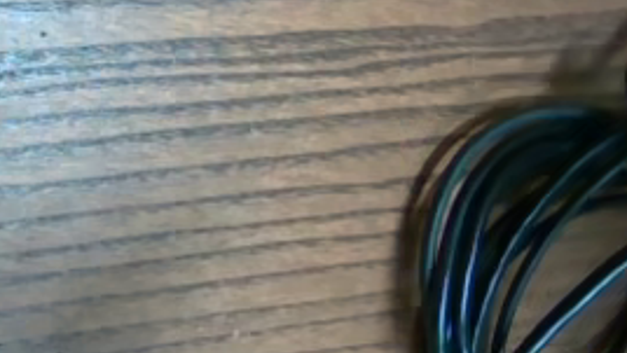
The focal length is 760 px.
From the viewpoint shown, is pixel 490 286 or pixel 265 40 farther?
pixel 490 286

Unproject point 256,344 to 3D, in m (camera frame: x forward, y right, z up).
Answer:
(0.200, -0.016, -0.044)

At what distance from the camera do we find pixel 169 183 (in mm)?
181

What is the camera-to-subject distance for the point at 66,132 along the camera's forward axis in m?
0.166

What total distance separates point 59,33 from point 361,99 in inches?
3.27

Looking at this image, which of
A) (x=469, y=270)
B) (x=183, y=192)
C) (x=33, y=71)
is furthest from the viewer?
(x=469, y=270)

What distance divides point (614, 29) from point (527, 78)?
0.038 metres

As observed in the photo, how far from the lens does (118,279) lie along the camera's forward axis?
177mm

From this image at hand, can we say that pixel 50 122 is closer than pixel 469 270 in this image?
Yes

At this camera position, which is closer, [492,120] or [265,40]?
[265,40]

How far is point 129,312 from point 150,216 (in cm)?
2.4

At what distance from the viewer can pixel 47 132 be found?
164mm

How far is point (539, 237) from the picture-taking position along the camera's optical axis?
0.803 ft

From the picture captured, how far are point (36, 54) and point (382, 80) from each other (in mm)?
94

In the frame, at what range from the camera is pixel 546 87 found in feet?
0.800

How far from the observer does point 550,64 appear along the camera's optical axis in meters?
0.244

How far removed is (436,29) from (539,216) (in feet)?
0.218

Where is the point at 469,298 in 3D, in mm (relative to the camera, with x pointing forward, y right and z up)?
(230, 43, -35)

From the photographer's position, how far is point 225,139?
188mm

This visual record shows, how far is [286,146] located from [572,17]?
10.5 cm

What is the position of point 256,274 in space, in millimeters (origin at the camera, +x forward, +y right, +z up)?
(198, -15, -25)

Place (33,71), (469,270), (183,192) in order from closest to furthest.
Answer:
(33,71), (183,192), (469,270)

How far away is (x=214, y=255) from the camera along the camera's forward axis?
0.191 metres
